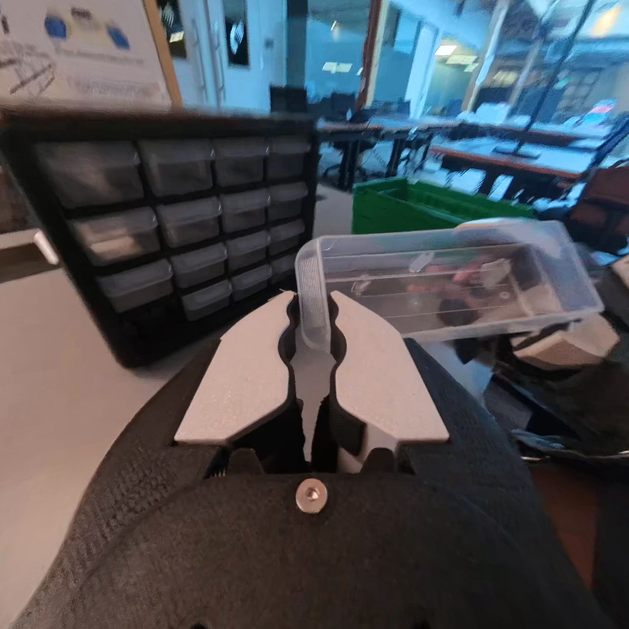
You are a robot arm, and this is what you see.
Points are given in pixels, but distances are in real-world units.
### How far would I have to move to get from the point at (134, 628) to the point at (552, 502) in a straight line?
~311 mm.

### Is the point at (469, 100) at a shallower depth than the point at (124, 416)? Write 1 for yes and 0 for no.
0

### Camera-to-point at (145, 34) range?
~419 mm.

### What distance is the point at (134, 628) from the camera at?
~36 mm.

### Work out how far the point at (145, 34) is from the point at (469, 100).
~6593 mm.

